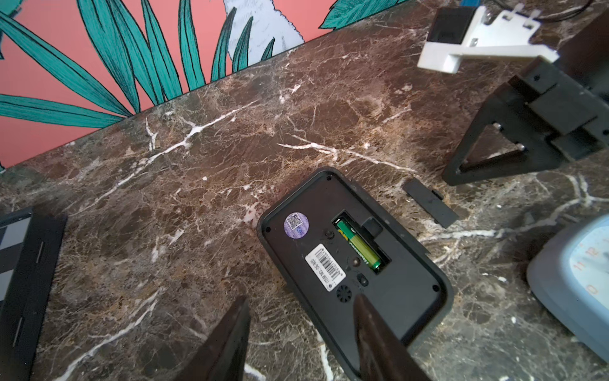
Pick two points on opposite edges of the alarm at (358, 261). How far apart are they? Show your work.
Real span ≈ 10.3 cm
Endpoints: (299, 302), (405, 229)
Span in pixels = √((405 − 299)² + (302 − 229)²) = 129 px
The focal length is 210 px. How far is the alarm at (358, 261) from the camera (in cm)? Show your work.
Depth = focal length × real span / span in pixels = 210 × 10.3 / 129 = 16.8 cm
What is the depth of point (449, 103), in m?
0.277
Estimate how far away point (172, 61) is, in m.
0.349
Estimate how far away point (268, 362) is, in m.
0.186
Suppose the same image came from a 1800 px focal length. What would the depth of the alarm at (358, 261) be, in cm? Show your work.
Depth = focal length × real span / span in pixels = 1800 × 10.3 / 129 = 143.7 cm
